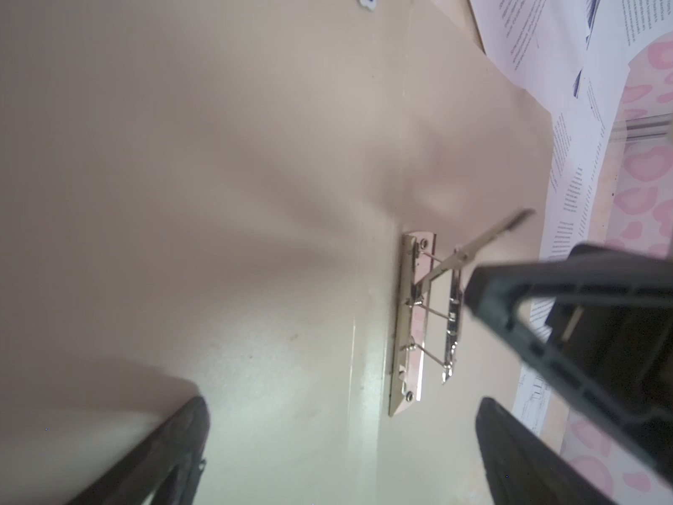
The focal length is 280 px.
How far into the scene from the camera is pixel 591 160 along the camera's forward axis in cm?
31.6

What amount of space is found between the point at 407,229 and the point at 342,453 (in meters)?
0.10

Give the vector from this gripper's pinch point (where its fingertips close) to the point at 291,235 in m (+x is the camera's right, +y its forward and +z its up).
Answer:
(-0.015, 0.000, 0.056)

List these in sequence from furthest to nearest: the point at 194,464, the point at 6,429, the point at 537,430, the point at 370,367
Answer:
the point at 537,430 > the point at 370,367 > the point at 194,464 > the point at 6,429

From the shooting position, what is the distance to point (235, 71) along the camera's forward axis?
7.9 centimetres

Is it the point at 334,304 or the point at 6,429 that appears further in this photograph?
the point at 334,304

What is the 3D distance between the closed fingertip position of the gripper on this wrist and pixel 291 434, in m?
0.03

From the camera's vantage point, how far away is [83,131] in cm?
6.2

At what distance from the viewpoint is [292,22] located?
0.09 m

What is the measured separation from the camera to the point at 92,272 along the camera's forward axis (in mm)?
65

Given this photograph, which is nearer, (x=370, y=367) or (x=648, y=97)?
(x=370, y=367)

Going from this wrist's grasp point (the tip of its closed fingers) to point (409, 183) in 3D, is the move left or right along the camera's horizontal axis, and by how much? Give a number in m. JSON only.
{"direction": "right", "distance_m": 0.033}

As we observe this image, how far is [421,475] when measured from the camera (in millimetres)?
176

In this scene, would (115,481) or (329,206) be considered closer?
(115,481)

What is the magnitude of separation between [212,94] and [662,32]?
26.92 inches

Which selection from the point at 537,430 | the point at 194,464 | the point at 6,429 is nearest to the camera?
the point at 6,429

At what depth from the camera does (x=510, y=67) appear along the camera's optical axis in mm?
173

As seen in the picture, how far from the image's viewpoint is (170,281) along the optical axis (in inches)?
2.94

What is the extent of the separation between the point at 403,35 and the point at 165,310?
0.413 ft

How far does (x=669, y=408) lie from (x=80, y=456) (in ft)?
0.57

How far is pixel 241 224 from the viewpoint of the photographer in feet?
0.28

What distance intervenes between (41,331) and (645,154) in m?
0.84

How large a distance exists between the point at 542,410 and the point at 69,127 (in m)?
0.48

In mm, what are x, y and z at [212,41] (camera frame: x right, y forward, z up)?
(-33, 75, 52)

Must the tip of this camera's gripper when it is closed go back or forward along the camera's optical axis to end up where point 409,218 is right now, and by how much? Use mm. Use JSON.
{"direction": "forward", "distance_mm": 36}

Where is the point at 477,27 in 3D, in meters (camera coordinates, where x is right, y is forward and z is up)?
(0.074, 0.147, 0.110)

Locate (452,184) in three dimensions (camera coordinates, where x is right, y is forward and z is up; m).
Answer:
(0.062, 0.149, 0.033)
